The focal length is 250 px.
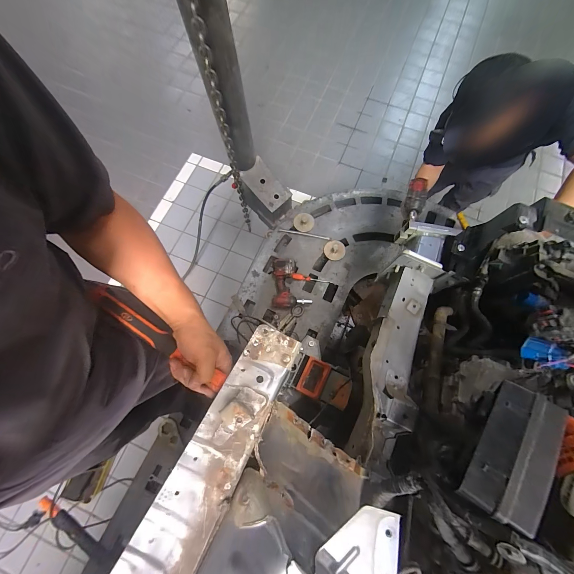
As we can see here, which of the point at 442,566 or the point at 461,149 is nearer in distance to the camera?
the point at 442,566

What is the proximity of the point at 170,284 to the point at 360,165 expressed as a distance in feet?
8.170

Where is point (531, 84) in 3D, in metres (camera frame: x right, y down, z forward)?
(0.782, -0.648, 0.813)

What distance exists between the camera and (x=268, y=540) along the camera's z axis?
0.265m

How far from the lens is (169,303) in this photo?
1.203ft

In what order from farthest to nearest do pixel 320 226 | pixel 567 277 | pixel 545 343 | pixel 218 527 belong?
pixel 320 226 > pixel 567 277 > pixel 545 343 > pixel 218 527

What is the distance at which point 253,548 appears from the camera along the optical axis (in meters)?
0.266

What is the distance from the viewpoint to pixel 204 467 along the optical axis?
314 mm

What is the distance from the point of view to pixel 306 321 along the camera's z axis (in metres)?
1.352

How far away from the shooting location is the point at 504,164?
1261 millimetres

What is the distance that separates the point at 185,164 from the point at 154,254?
226.5cm

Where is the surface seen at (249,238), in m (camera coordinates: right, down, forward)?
(-0.306, -0.395, 2.084)

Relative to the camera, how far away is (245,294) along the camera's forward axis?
4.623 ft

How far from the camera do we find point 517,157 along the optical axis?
121.6 cm

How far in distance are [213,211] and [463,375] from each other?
206.9cm

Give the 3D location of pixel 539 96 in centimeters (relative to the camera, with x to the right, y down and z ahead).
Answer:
(84.2, -63.5, 84.5)

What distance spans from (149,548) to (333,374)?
0.957 metres

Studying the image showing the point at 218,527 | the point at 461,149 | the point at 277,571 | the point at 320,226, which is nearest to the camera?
the point at 277,571

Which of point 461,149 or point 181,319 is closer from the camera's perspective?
point 181,319

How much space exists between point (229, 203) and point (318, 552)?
2218mm

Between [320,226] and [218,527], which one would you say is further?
[320,226]

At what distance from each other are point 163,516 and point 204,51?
116.4cm

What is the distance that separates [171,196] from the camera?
2.211 meters
